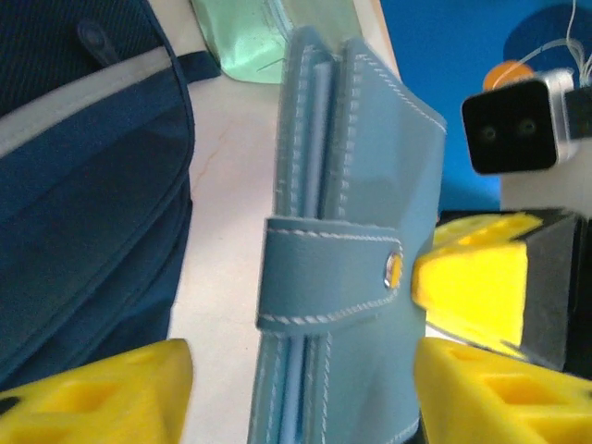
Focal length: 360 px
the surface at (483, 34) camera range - 49 cm
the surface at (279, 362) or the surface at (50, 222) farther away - the surface at (50, 222)
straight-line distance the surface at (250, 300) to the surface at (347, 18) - 40 cm
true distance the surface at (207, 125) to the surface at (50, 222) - 24 cm
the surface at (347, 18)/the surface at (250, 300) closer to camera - the surface at (250, 300)
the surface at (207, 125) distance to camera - 35 cm
